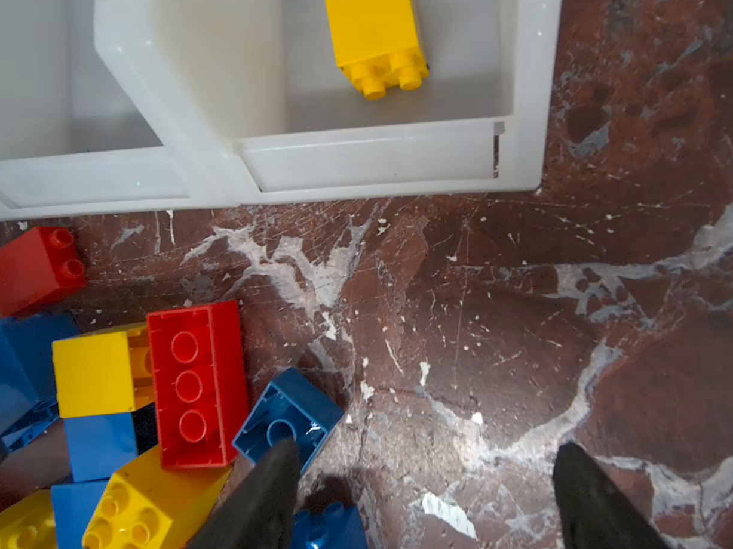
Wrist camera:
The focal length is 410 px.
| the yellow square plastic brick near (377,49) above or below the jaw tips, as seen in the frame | above |
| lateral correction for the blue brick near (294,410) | left |
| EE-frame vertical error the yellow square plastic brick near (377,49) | 8 centimeters up |
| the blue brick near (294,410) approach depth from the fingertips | 6 centimeters |
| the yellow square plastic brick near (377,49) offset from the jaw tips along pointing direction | 10 centimeters |
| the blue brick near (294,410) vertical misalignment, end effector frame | 6 centimeters down |
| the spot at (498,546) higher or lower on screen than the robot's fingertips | lower |
